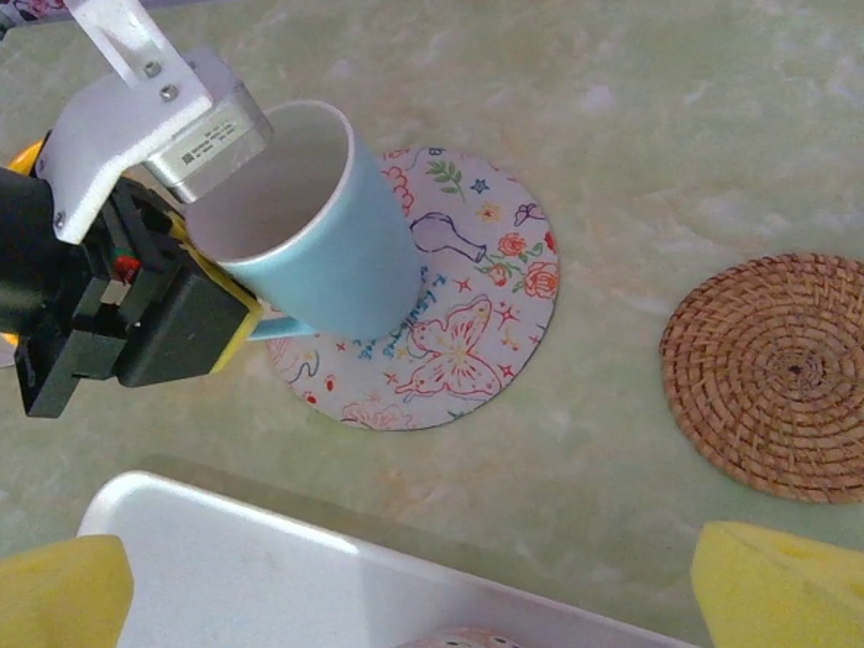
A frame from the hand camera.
1. If a robot asked for the item further right, in the camera's view, chose wrongly, which did it take, the light blue ceramic cup or the butterfly?
the light blue ceramic cup
2. Which side of the butterfly, right or left from the camera's view, can a gripper come in from sideways with no risk of bumping the light blue ceramic cup?
right
